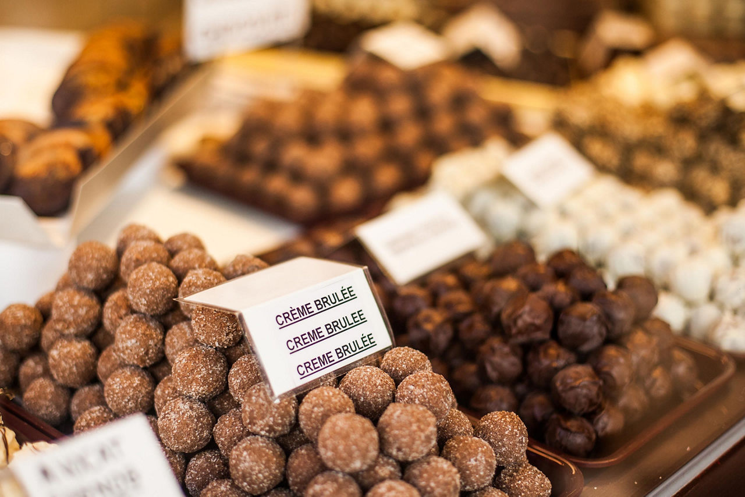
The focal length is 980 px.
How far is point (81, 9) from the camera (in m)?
1.144
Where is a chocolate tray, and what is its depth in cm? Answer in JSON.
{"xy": [659, 420], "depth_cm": 56.5}
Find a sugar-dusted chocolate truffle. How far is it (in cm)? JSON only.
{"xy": [185, 425], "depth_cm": 47.6}
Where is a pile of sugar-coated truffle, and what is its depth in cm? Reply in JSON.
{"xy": [346, 141], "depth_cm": 94.8}
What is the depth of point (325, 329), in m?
0.480
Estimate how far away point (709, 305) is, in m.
0.653
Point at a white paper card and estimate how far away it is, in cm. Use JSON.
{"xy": [304, 318], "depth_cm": 47.5}
